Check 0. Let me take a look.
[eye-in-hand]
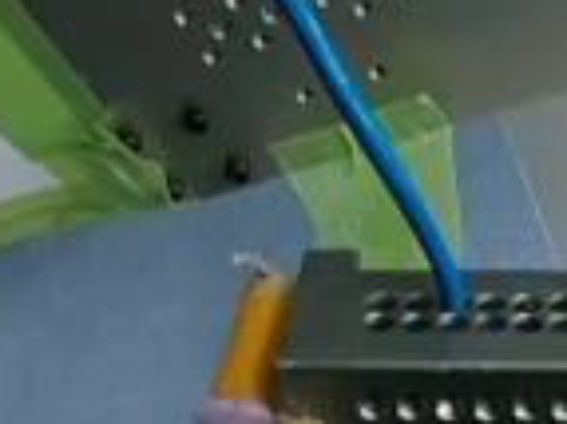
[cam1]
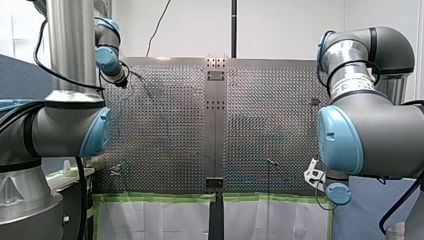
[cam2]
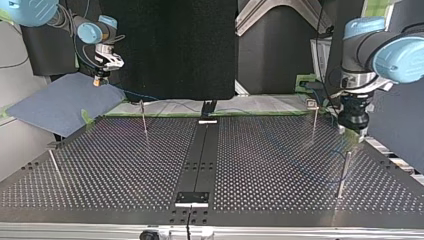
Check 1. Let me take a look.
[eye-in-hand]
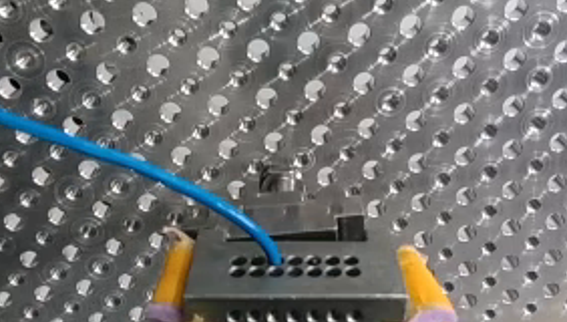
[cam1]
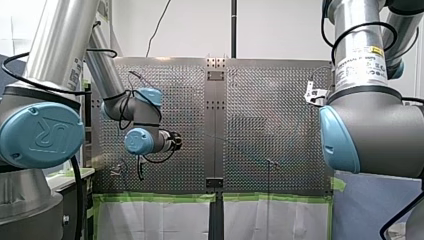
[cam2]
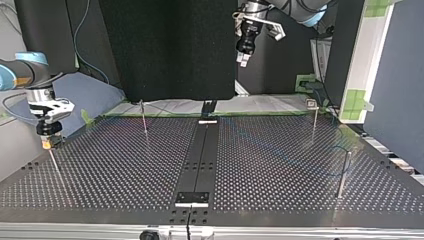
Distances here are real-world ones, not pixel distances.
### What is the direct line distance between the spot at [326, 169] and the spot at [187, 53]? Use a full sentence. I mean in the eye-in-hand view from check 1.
The estimated distance from the spot at [187, 53] to the spot at [326, 169] is 0.077 meters.

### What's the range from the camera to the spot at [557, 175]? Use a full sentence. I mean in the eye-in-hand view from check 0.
Relative to the camera, the spot at [557, 175] sits at a depth of 0.897 meters.

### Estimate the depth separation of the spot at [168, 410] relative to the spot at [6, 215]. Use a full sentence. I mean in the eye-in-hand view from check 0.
Seen from the camera, the spot at [168, 410] lies further off than the spot at [6, 215] by about 0.147 meters.

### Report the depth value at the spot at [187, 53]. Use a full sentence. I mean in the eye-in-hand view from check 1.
The spot at [187, 53] lies at roughly 0.239 meters from the camera.

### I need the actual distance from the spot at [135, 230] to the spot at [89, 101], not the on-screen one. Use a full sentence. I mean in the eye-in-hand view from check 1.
The 3D distance between the spot at [135, 230] and the spot at [89, 101] comes to 0.063 meters.

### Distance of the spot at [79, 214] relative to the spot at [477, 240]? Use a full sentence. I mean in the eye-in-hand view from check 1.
The direct distance between the spot at [477, 240] and the spot at [79, 214] works out to 0.182 meters.

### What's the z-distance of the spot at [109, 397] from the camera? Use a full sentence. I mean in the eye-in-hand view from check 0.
The spot at [109, 397] sits 0.673 meters from the camera.

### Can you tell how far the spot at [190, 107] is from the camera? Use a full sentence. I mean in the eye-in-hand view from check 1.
By my estimate, the spot at [190, 107] is 0.249 meters from the camera.

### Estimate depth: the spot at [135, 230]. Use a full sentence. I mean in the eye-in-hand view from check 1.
Looking through the camera, the spot at [135, 230] is about 0.274 meters away.

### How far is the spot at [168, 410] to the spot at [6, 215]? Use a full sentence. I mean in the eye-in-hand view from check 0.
From the spot at [168, 410] to the spot at [6, 215] it is 0.189 meters.

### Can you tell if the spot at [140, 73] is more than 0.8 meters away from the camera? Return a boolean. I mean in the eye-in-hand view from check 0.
False

